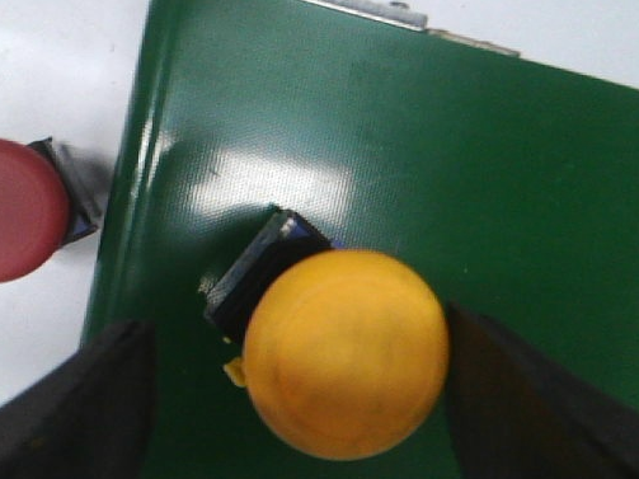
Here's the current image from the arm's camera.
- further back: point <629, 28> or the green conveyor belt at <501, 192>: point <629, 28>
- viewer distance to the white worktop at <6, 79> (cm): 22
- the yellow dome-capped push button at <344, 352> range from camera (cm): 12
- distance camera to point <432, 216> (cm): 19
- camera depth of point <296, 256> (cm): 17
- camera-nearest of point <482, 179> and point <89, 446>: point <89, 446>
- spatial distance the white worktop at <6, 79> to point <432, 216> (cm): 16
